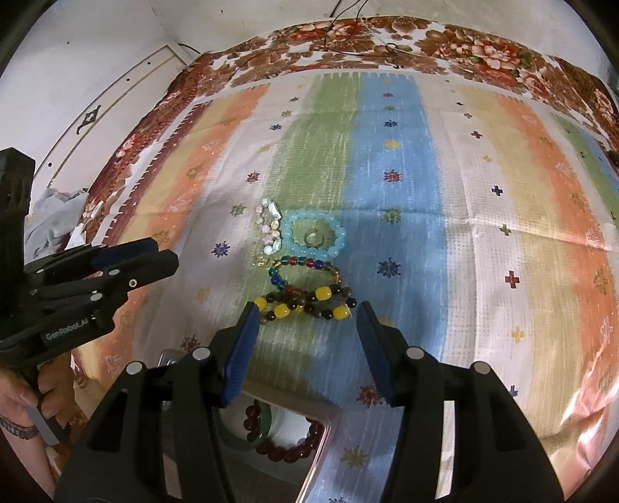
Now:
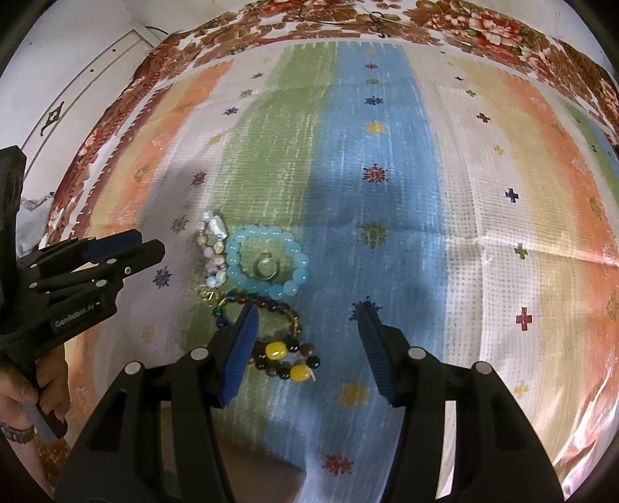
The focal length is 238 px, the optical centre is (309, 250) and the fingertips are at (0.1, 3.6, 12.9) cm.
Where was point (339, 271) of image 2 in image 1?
[369, 240]
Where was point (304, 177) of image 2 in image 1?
[340, 178]
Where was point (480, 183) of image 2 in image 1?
[471, 182]
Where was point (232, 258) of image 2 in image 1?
[286, 232]
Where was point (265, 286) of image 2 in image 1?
[313, 251]
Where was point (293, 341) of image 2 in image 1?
[336, 286]
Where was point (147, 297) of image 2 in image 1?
[204, 265]
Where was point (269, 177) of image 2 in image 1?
[313, 177]
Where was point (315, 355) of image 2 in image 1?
[352, 297]
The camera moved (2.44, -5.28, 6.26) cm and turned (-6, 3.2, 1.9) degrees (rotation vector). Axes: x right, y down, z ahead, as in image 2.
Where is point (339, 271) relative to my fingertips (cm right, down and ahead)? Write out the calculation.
In image 1: (369, 240)
Lens distortion: small
Corrected for the turn = (369, 240) rotated by (6, -3.2, -1.9) degrees = (355, 213)
Shift in y = 213 - 271 = -58 px
Pixels from centre = 213 - 250 = -37 px
Depth = (focal length × move down - pixels from centre × move ahead) / shift = (238 × (-5.28) - (-37) × 6.26) / (-58) = (-1256.64 - (-231.62)) / (-58) = -1025.02 / (-58) = 17.7 cm
Right of the camera = (x - centre x) × depth / focal length = (339 - 309) × 17.7 / 238 = 2.2 cm
Down from the camera = (y - centre y) × depth / focal length = (271 - 250) × 17.7 / 238 = 1.6 cm
Offset = (right, down, depth) - fingertips = (2.2, 1.6, 17.7) - (0.1, 3.6, 12.9) = (2.1, -2.0, 4.8) cm
If I closed now, would that point be between the fingertips? no
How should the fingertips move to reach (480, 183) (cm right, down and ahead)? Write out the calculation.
In image 1: (471, 182)
Lens distortion: too large to triangulate
Estimated depth ≈ 17.2 cm
Right of the camera ≈ 15.9 cm
Down from the camera ≈ -6.2 cm
Offset = (right, down, depth) - fingertips = (15.9, -6.2, 17.2) - (0.1, 3.6, 12.9) = (15.8, -9.8, 4.3) cm
If I closed now, would that point be between the fingertips? no
